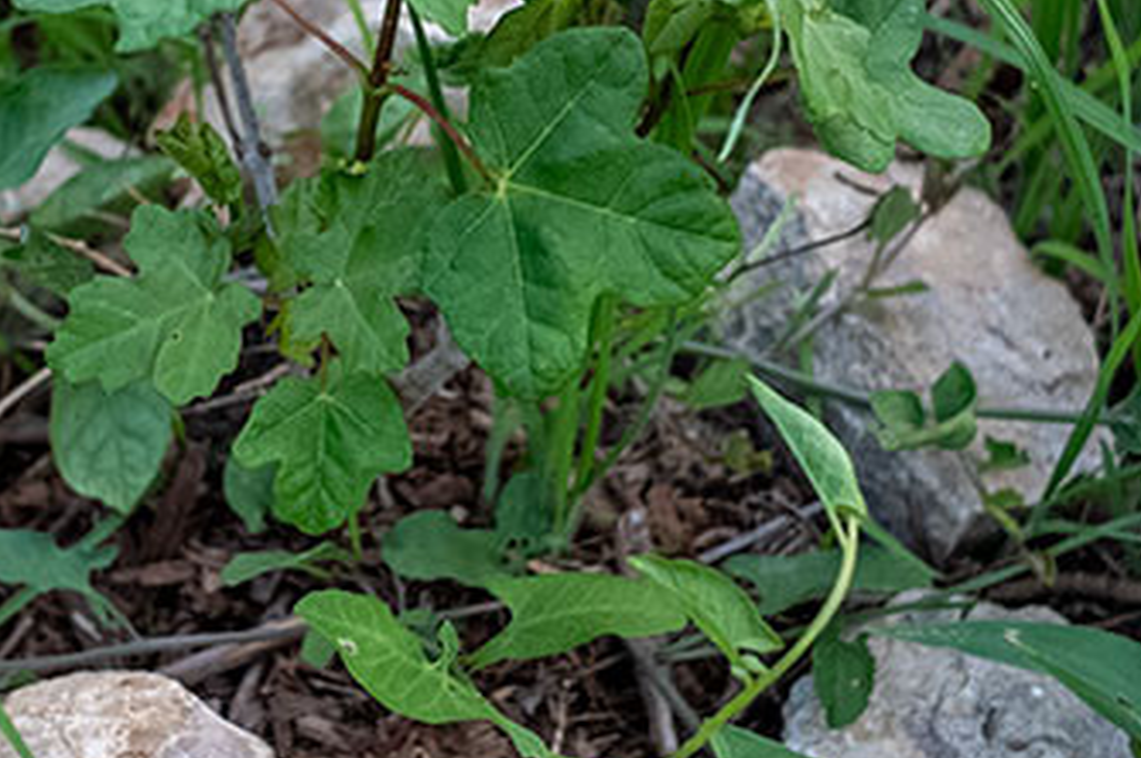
Figure out the length of the broad green leaf at column 568, row 213.
around 0.087 m
The broad green leaf at column 568, row 213 — depth?
around 0.719 m
